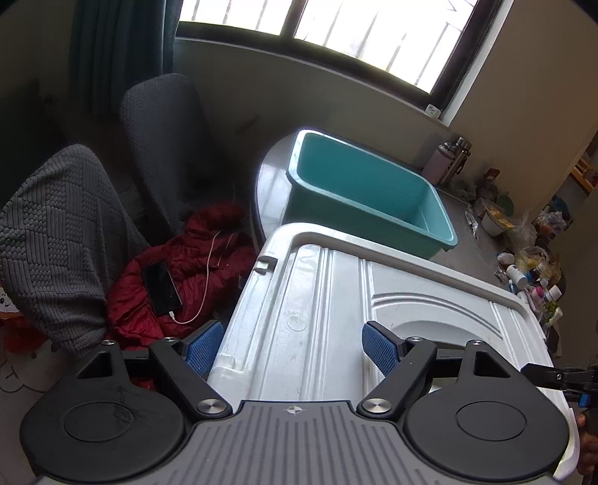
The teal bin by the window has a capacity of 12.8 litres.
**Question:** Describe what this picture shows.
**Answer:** A gripper with two dark jaws is in front of a large white plastic panel in a room with furniture, clothing and household clutter near a window.

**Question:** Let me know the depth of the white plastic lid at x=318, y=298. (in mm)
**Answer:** 175

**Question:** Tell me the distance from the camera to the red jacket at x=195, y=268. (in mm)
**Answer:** 771

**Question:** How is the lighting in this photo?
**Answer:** Dim room, overexposed window

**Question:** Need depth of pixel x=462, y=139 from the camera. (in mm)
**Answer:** 962

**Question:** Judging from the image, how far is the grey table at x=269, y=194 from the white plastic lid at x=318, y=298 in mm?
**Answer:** 540

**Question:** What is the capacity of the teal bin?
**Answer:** The teal bin has a capacity of 12.8 litres.

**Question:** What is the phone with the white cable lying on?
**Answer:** A red jacket

